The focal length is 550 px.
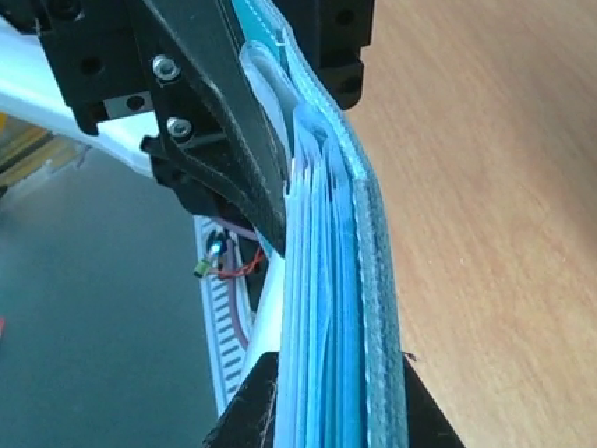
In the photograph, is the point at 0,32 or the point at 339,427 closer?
the point at 339,427

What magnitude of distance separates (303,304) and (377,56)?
52.3cm

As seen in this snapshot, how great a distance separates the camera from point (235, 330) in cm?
45.7

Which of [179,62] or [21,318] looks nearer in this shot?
[179,62]

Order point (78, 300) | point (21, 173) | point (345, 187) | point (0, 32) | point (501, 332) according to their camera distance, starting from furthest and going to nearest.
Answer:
1. point (21, 173)
2. point (78, 300)
3. point (0, 32)
4. point (501, 332)
5. point (345, 187)

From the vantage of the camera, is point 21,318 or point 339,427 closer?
point 339,427

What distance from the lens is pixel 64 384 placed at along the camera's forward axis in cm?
57.1

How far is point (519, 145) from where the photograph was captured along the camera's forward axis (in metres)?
0.43

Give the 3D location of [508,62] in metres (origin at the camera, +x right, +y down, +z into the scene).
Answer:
(0.186, -0.143, 0.468)

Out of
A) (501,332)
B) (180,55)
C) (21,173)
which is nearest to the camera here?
(180,55)

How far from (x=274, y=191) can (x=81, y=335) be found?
0.54 m

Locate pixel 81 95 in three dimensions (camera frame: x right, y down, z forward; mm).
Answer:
(-66, -39, 168)

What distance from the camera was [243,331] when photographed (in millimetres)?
461

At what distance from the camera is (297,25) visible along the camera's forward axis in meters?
0.14

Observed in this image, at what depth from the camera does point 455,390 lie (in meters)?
0.37

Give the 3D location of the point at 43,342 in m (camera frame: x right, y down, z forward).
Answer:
(-0.276, 0.128, 0.619)

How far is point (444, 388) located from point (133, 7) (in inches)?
12.74

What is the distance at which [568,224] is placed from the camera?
1.245 feet

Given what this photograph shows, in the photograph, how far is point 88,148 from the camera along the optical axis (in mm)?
763

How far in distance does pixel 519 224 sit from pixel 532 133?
0.266 feet

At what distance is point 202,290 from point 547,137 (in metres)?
0.33

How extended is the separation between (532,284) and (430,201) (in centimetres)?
10.8

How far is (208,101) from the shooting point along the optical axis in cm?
12.4
